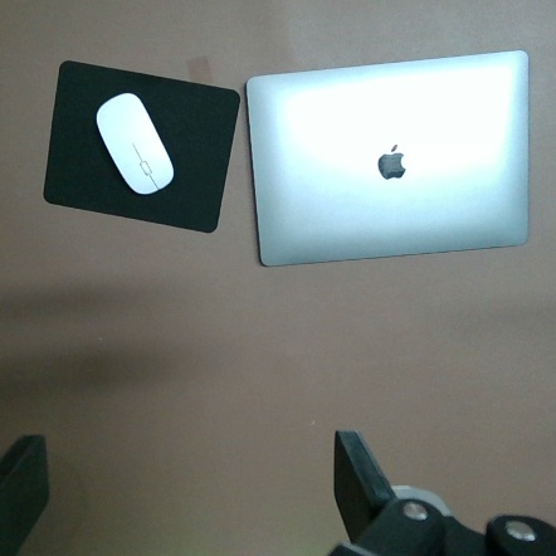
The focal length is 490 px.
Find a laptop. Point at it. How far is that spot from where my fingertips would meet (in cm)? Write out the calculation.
Where the fingertips would meet: pixel (193, 443), depth ≈ 16.4 cm
Laptop: pixel (391, 159), depth ≈ 53.7 cm
Forward = object depth - fingertip depth = 53.7 - 16.4 = 37.3 cm
Right of the fingertips ≈ 19.5 cm
Down from the fingertips ≈ -17.3 cm
Distance = √(forward² + right² + down²) = √(37.3² + 19.5² + (-17.3)²) = 45.5 cm
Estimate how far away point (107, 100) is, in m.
0.545
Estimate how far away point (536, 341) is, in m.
0.568
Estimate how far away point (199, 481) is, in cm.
61.3
